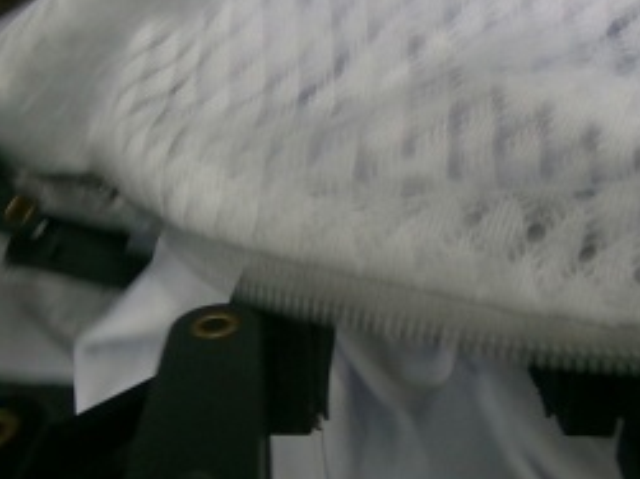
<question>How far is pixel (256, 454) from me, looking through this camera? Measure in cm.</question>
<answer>5.3</answer>
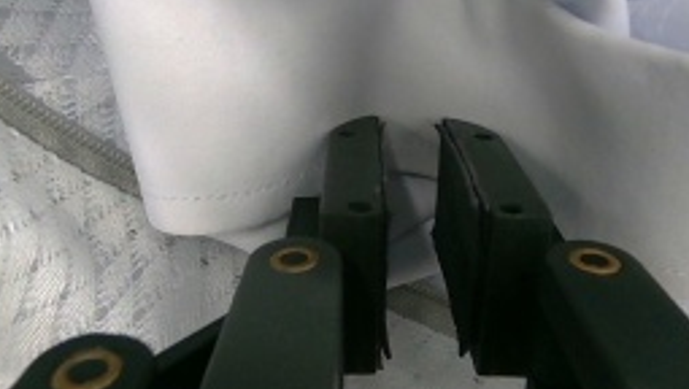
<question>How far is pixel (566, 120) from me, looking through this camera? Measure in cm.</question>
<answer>8.8</answer>
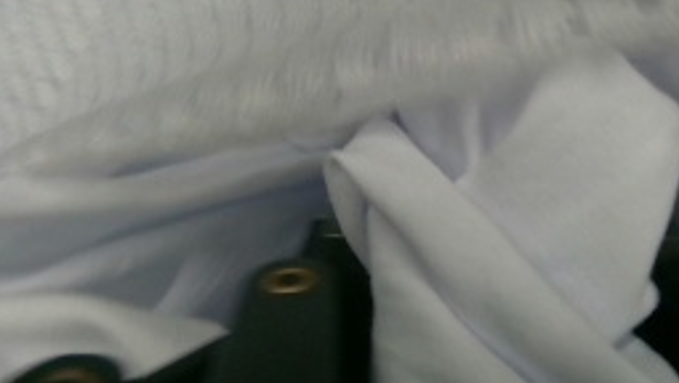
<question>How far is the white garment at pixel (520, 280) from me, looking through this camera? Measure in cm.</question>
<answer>7.3</answer>
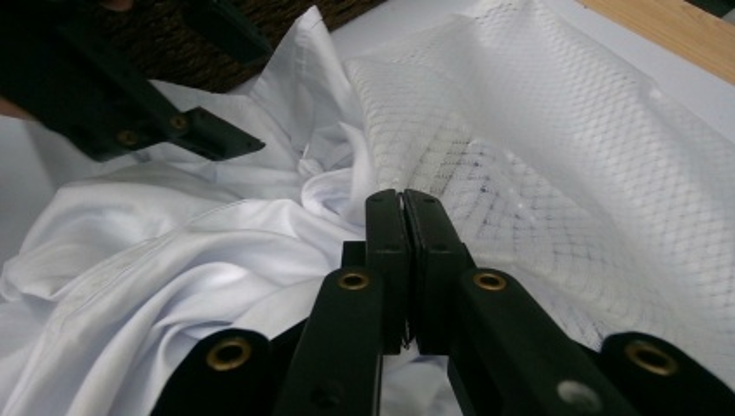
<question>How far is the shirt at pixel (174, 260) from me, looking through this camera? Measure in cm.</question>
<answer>17.7</answer>
